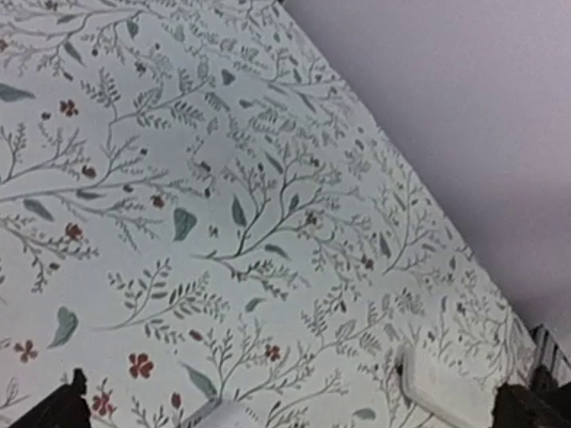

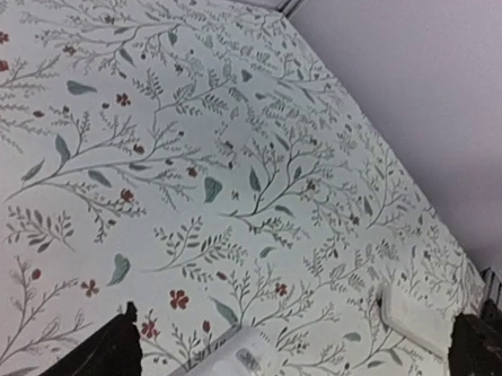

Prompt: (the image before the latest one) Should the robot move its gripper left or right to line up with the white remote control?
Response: right

